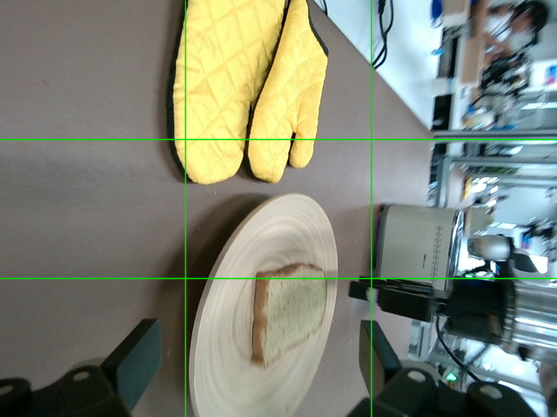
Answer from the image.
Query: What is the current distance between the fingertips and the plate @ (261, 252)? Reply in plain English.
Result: Looks like 21.9 centimetres.
